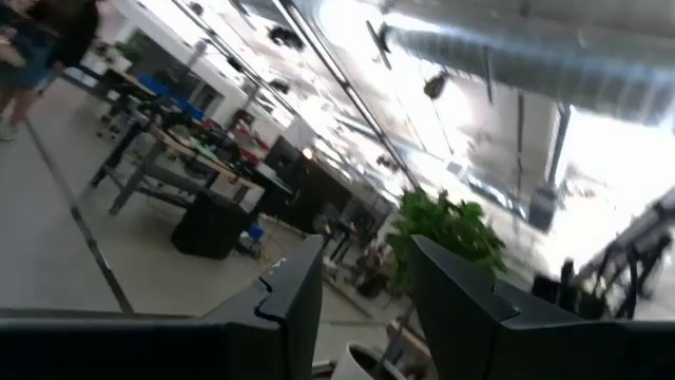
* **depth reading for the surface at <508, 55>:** 2.4 meters.
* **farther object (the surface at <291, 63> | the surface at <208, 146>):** The surface at <291, 63>.
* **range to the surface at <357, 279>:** 5.3 meters.
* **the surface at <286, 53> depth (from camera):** 4.6 meters.
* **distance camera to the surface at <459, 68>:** 2.8 meters.
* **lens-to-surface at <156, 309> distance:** 2.2 meters.
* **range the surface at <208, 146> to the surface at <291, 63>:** 2.0 meters.
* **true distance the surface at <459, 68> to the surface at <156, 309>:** 2.8 meters.
